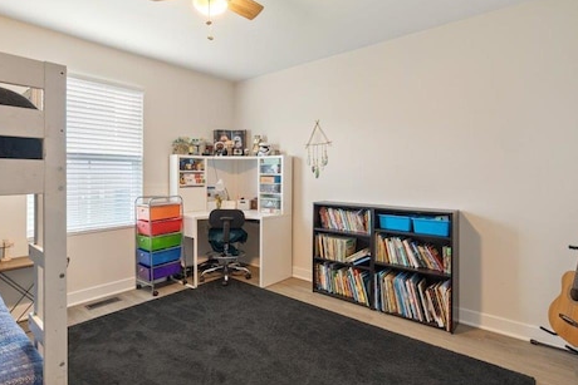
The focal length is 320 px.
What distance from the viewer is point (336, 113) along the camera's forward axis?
354cm

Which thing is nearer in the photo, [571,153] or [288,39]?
[571,153]

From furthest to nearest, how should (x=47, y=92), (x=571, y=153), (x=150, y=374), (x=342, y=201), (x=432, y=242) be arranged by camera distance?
1. (x=342, y=201)
2. (x=432, y=242)
3. (x=571, y=153)
4. (x=150, y=374)
5. (x=47, y=92)

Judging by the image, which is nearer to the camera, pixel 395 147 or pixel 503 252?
pixel 503 252

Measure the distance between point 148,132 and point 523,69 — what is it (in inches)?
140

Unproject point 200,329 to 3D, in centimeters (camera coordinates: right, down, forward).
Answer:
(-71, 107, 261)

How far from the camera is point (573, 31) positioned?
2.31 metres

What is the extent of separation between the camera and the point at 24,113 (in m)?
0.96

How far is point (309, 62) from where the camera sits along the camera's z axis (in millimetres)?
3701

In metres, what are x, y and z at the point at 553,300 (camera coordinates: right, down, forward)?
(1.89, 0.76, 2.52)

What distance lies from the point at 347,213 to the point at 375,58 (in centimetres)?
160

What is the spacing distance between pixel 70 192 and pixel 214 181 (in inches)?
66.9

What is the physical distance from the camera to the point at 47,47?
8.74 ft

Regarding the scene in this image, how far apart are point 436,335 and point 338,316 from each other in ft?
2.46

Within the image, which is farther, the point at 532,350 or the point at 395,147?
the point at 395,147

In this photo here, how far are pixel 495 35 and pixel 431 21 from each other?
50 cm

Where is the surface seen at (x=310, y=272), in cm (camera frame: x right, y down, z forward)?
(24, 91, 383)

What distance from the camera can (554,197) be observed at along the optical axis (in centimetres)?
247

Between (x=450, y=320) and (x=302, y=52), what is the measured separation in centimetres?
283

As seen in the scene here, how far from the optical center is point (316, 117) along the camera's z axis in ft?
12.2

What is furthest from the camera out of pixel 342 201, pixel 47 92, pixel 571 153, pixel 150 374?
pixel 342 201

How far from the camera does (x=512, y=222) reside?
2638 millimetres

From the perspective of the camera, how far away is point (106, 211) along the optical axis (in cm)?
324
